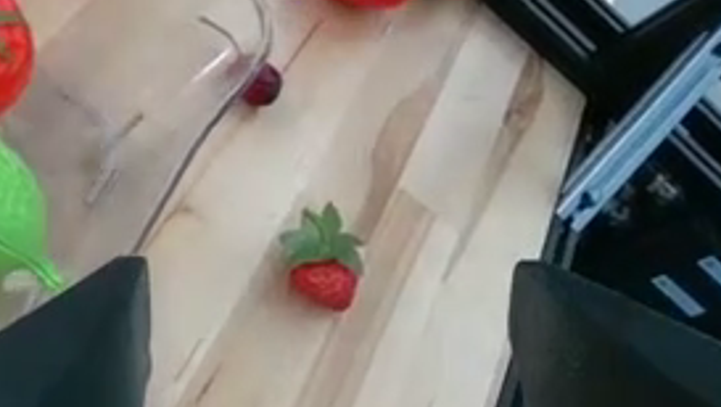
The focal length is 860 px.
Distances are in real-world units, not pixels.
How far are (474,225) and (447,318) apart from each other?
6.2cm

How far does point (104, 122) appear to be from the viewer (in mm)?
362

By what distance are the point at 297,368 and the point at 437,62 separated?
8.75 inches

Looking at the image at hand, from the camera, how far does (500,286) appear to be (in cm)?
47.3

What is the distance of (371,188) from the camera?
1.455 feet

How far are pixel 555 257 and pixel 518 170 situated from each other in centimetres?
5.5

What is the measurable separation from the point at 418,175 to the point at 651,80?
0.19 m

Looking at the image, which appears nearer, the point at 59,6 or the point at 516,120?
the point at 59,6

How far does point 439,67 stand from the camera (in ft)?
1.69

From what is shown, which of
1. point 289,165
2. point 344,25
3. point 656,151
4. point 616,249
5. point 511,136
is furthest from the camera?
point 616,249

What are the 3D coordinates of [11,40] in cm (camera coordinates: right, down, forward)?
(-12.6, -5.8, 29.2)

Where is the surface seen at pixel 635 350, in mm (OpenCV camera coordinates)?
(25, 13, 83)

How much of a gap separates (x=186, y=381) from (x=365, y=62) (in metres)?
0.21

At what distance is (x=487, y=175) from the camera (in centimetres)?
50.3

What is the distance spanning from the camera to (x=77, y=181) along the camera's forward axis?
0.34 metres

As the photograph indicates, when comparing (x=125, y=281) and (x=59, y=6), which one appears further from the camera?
(x=59, y=6)

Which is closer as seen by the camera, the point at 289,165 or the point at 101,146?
the point at 101,146

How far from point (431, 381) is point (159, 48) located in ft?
0.67

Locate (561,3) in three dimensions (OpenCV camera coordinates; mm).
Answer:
(133, -135, 588)

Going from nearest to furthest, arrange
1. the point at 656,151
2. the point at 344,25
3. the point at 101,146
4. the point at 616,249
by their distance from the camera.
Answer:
the point at 101,146 → the point at 344,25 → the point at 656,151 → the point at 616,249

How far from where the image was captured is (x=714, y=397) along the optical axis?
74 mm

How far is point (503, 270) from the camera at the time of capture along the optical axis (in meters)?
0.48

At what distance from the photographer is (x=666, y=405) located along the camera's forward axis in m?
0.08
